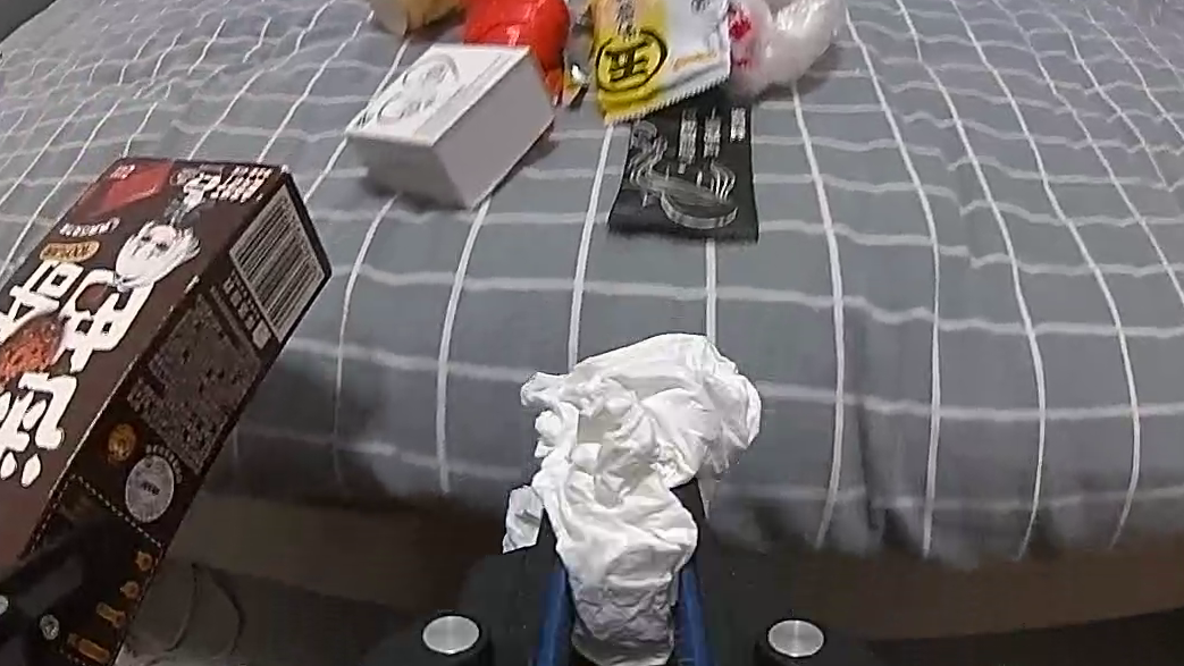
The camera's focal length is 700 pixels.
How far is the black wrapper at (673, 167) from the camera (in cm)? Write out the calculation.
Real size: about 5.8 cm
Endpoints: (623, 167), (752, 167)
Size in the image = 752 - 623 = 129 px
Depth = focal length * real size / size in the image = 700 * 5.8 / 129 = 31.5 cm
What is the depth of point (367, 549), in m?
0.36
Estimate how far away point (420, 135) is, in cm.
27.5
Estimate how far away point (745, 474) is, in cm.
24.4
